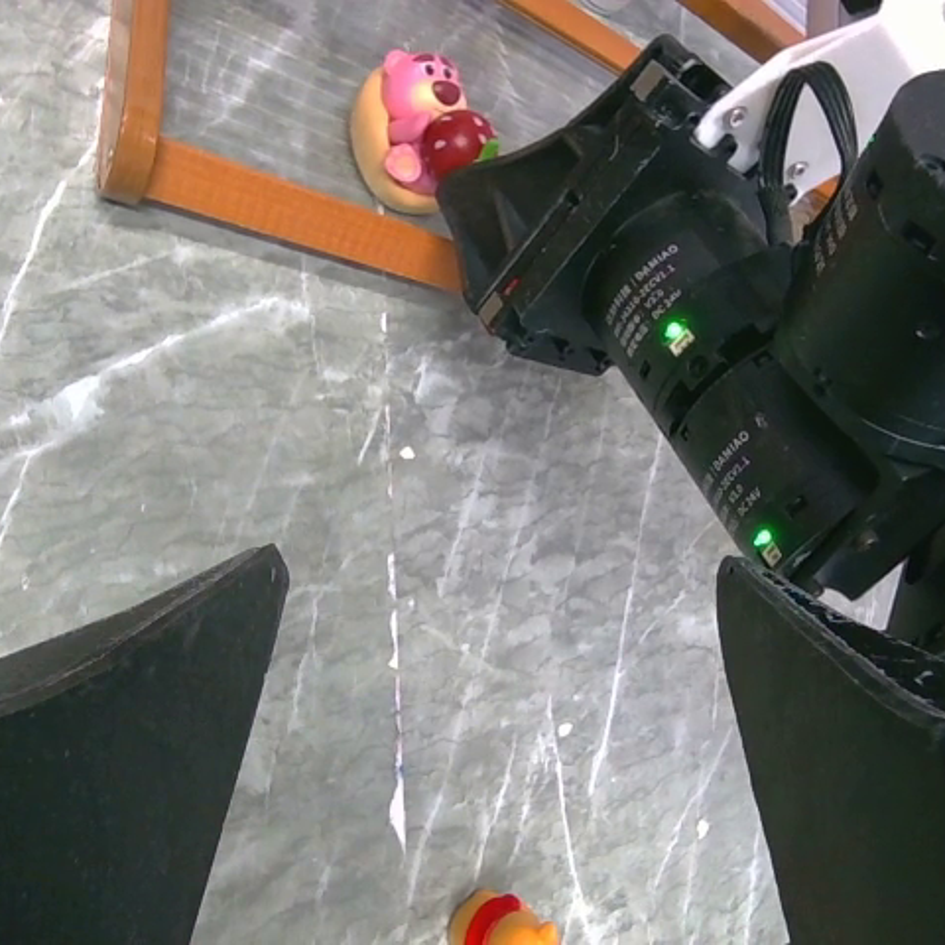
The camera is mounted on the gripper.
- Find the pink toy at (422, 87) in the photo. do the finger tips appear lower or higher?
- In the photo, the finger tips appear lower than the pink toy at (422, 87).
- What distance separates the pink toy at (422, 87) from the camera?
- That's 30.5 centimeters.
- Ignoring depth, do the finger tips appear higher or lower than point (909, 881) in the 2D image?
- The finger tips are higher in the 2D image.
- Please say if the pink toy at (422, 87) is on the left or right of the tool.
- Left, I think.
